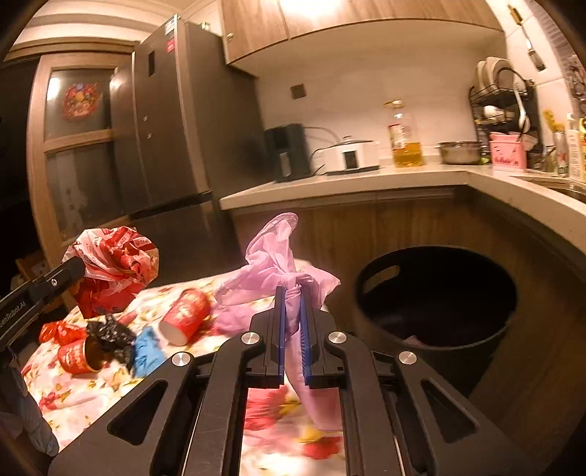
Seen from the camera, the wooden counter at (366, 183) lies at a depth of 73.4 centimetres.
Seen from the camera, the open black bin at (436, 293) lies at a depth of 33.1 centimetres.
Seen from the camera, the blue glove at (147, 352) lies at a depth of 25.4 centimetres.
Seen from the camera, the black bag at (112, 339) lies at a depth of 25.2 centimetres.
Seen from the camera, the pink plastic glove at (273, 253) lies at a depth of 15.0 centimetres.
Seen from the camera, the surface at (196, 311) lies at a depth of 32.6 centimetres.
